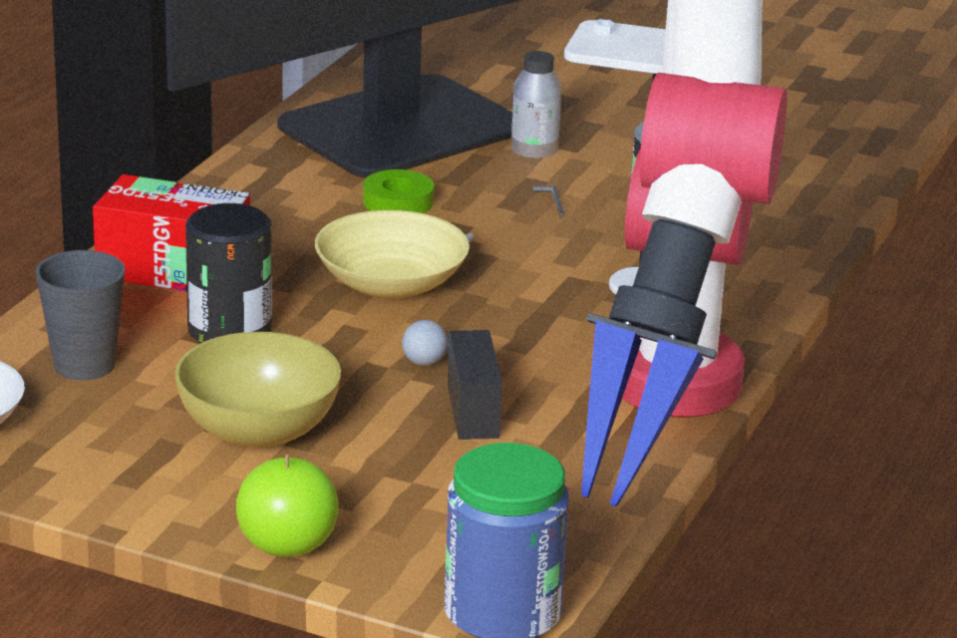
Is the can at [228, 271] out past 20 ft from the camera? Yes or no? no
Which is more close to camera, the cup at [82, 311] or the jar at [505, 541]? the jar
Which of these is closer to the viewer: the point at [161, 168] or the nut at [604, 27]? the nut at [604, 27]
Where along the depth axis is the point at [631, 242], counting from the camera? 6.9 ft
How much is the distance from the nut at [604, 27] to the jar at [505, 541]? 2.0 ft
From where this photo was taken, how far away is the point at [174, 65]? 8.0 ft
